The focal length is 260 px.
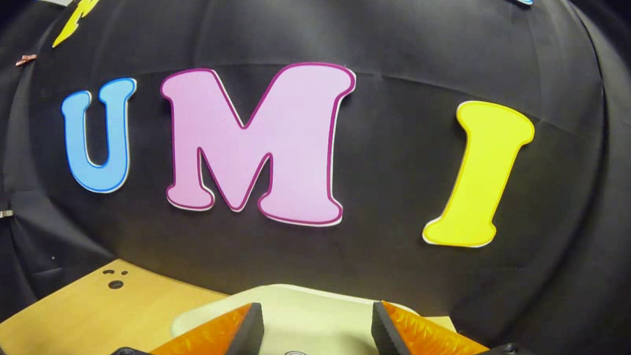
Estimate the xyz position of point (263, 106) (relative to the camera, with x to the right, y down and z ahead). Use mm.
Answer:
(-81, -127, 378)

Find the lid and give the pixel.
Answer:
(298, 345)

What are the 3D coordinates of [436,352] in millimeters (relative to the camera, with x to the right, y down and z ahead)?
(51, 81, 71)

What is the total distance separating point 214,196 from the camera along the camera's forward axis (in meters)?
0.438

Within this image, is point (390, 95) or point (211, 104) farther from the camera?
point (211, 104)

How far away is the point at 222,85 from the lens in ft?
1.236

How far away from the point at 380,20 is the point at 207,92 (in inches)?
12.39

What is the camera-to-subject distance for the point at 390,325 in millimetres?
103

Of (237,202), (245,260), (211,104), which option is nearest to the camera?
(211,104)

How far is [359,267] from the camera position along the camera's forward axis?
45.4 cm

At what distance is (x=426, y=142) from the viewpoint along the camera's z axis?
0.357m

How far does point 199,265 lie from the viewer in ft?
1.788

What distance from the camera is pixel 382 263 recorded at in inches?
17.44

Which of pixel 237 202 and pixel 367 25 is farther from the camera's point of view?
pixel 237 202

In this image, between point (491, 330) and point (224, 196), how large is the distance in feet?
2.601

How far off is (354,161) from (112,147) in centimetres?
51.1

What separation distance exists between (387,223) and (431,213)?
0.261 ft

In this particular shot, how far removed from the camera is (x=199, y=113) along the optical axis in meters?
0.392
